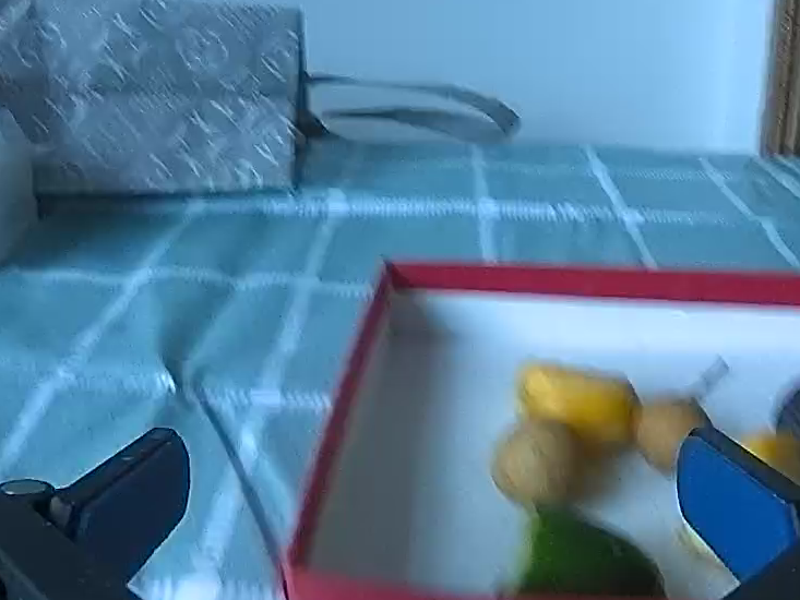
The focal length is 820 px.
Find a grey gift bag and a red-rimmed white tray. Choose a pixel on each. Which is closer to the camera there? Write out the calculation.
Grey gift bag: pixel (138, 94), depth ≈ 49.2 cm
Red-rimmed white tray: pixel (404, 547), depth ≈ 22.7 cm
Compare the depths: 22.7 < 49.2
Answer: red-rimmed white tray
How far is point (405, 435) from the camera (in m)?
0.279
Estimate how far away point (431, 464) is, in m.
0.264
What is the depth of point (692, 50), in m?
0.739
